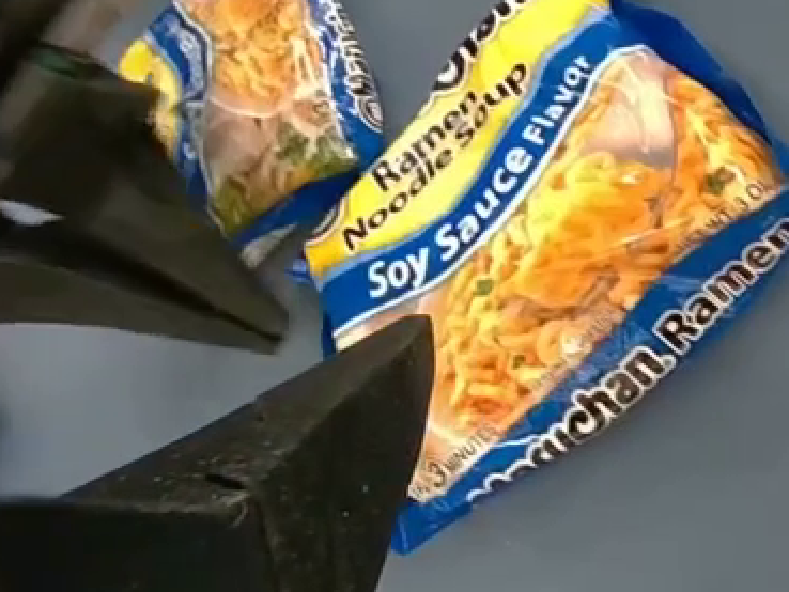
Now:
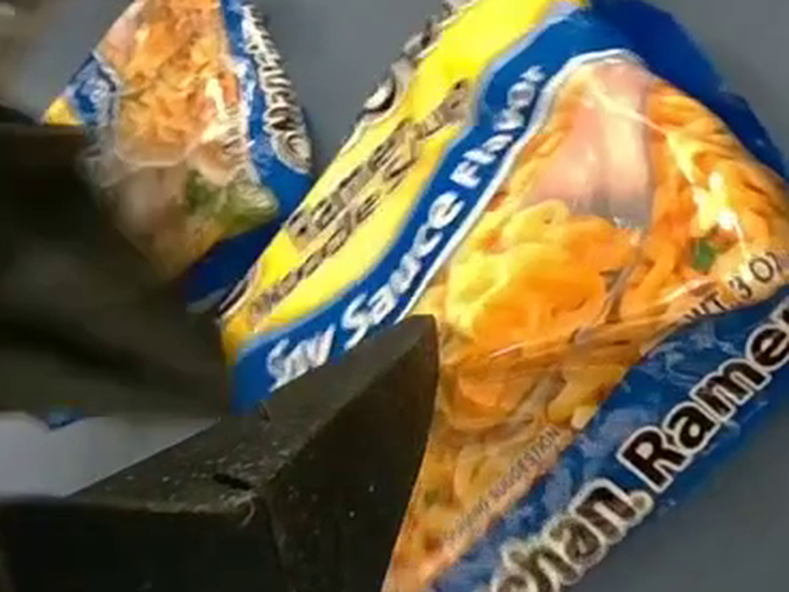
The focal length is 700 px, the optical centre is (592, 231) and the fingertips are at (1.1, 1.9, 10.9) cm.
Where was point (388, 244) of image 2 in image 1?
[468, 185]
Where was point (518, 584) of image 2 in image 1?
[581, 420]
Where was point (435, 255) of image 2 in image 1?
[512, 193]
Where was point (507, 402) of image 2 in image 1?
[579, 292]
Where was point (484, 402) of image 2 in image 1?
[563, 292]
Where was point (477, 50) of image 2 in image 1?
[532, 41]
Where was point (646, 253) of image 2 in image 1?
[676, 184]
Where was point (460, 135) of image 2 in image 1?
[523, 105]
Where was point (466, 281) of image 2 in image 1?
[542, 209]
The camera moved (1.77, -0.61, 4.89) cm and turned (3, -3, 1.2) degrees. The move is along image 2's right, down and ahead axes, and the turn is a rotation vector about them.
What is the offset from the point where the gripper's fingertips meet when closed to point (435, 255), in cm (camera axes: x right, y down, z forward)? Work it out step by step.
Match in image 1: (512, 193)
Lens distortion: small
With the camera's turn undone = (512, 193) rotated by (-3, 3, -1.2) degrees = (549, 231)
Shift in x = 549 − 435 = 114 px
Pixels from centre = 549 − 592 = -43 px
Depth = (focal length × move right − pixels from centre × move ahead) ÷ shift = (700 × 1.77 − (-43) × 4.89) ÷ 114 = (1239 − (-210.27)) ÷ 114 = 1449.27 ÷ 114 = 12.7 cm
Right of the camera = (x − centre x) × depth ÷ focal length = (435 − 592) × 12.7 ÷ 700 = -2.8 cm
Down from the camera = (y − centre y) × depth ÷ focal length = (255 − 231) × 12.7 ÷ 700 = 0.4 cm
From the fingertips = (right, down, depth) − fingertips = (-2.8, 0.4, 12.7) − (1.1, 1.9, 10.9) = (-3.9, -1.5, 1.8) cm
Would the fingertips close on that exact spot? no
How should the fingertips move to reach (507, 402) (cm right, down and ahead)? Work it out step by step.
Match in image 1: (579, 292)
Lens distortion: small
With the camera's turn undone = (579, 292) rotated by (-3, 3, -1.2) degrees = (617, 329)
Shift in x = 617 − 507 = 110 px
Pixels from centre = 617 − 592 = 25 px
Depth = (focal length × move right − pixels from centre × move ahead) ÷ shift = (700 × 1.77 − 25 × 4.89) ÷ 110 = (1239 − 122.25) ÷ 110 = 1116.75 ÷ 110 = 10.2 cm
Right of the camera = (x − centre x) × depth ÷ focal length = (507 − 592) × 10.2 ÷ 700 = -1.2 cm
Down from the camera = (y − centre y) × depth ÷ focal length = (402 − 231) × 10.2 ÷ 700 = 2.5 cm
From the fingertips = (right, down, depth) − fingertips = (-1.2, 2.5, 10.2) − (1.1, 1.9, 10.9) = (-2.3, 0.6, -0.7) cm
Would the fingertips close on that exact spot? maybe
